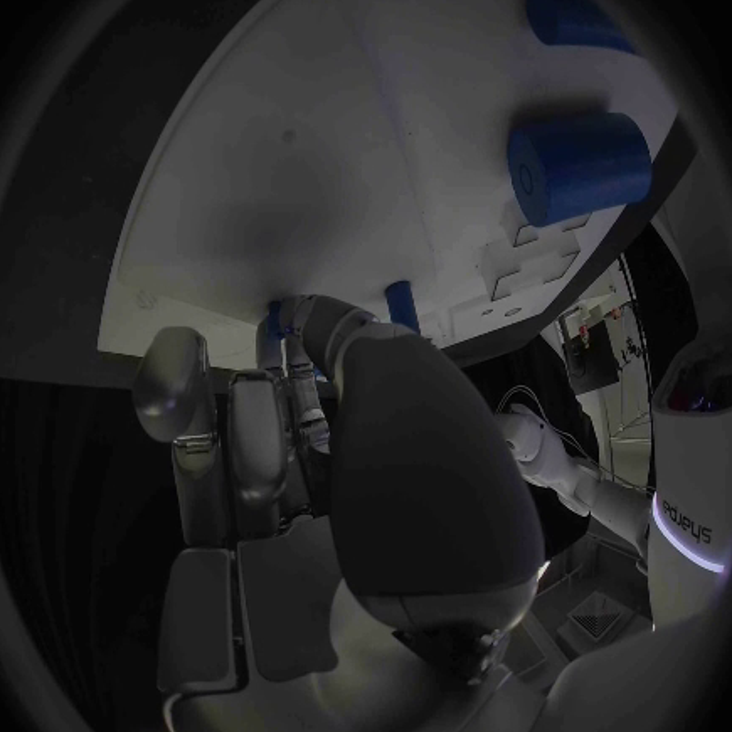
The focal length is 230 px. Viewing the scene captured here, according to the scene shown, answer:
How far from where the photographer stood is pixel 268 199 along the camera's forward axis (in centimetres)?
6.1

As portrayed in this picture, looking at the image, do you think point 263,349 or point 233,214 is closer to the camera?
point 233,214

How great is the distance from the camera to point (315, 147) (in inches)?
2.03

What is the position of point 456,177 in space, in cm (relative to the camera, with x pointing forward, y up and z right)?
(8.2, 6.6, 4.0)

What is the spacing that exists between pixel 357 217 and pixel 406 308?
5.6cm

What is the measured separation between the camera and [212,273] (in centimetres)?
7.8

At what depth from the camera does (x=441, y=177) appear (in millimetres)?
82

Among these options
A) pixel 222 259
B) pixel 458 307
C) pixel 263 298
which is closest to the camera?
pixel 222 259

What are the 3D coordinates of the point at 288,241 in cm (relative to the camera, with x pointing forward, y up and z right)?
(8.0, 3.9, -3.0)

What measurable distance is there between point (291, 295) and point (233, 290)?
30 millimetres

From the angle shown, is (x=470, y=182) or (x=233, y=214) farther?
(x=470, y=182)

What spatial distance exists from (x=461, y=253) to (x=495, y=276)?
0.083 ft

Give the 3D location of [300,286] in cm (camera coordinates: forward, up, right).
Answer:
(10.8, 3.2, -3.2)

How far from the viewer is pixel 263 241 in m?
0.075

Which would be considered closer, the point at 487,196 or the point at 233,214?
the point at 233,214

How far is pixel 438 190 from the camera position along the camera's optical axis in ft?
0.289

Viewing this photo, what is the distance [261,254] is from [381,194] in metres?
0.050

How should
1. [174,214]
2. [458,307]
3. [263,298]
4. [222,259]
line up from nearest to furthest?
[174,214]
[222,259]
[263,298]
[458,307]

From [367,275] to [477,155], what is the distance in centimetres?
6.9

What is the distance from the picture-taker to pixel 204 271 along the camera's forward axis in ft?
0.248

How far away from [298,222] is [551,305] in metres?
0.366

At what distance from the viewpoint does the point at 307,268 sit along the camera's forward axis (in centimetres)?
9.8

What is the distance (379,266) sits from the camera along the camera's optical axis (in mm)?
111
